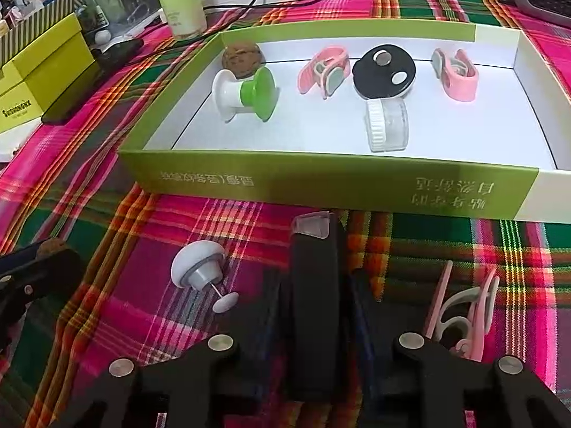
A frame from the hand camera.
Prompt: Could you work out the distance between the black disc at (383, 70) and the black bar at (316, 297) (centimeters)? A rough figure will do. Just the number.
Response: 15

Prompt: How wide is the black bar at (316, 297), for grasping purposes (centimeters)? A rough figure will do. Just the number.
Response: 2

